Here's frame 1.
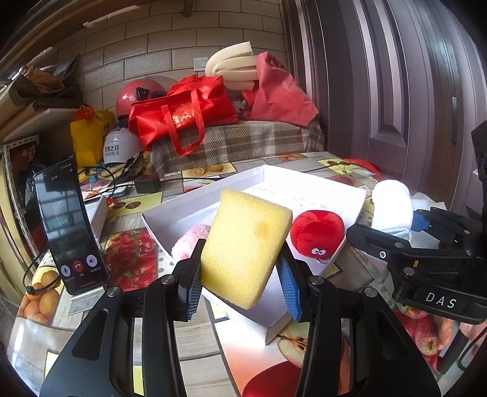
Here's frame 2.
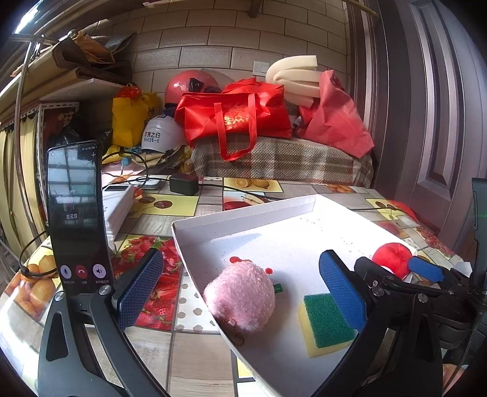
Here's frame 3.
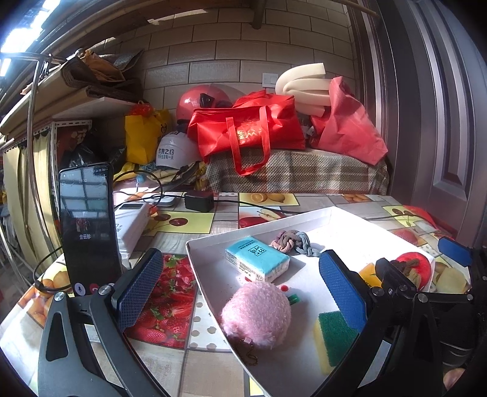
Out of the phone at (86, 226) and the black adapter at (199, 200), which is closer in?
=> The phone.
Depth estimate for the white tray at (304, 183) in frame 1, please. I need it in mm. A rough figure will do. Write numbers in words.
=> Three hundred seventy-three millimetres.
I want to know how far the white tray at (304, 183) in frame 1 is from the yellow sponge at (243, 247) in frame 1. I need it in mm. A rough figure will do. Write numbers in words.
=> Three hundred fifteen millimetres.
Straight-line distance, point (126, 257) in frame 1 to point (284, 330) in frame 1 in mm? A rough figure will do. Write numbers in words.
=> Two hundred thirty millimetres.
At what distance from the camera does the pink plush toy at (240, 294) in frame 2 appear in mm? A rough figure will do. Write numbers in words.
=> One hundred thirty-six millimetres.
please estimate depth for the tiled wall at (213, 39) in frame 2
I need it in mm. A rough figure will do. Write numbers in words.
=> Seven hundred seven millimetres.
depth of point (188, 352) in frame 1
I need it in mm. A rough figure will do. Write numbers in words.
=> One hundred eighteen millimetres.
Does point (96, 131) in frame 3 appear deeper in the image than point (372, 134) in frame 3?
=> Yes.
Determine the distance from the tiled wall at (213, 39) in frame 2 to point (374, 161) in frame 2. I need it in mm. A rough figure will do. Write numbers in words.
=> Nine hundred ninety-three millimetres.
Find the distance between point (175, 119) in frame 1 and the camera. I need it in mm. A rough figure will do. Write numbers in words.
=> Five hundred eighty-four millimetres.
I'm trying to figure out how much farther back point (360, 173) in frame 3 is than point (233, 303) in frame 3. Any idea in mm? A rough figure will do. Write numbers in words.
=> Four hundred forty-two millimetres.
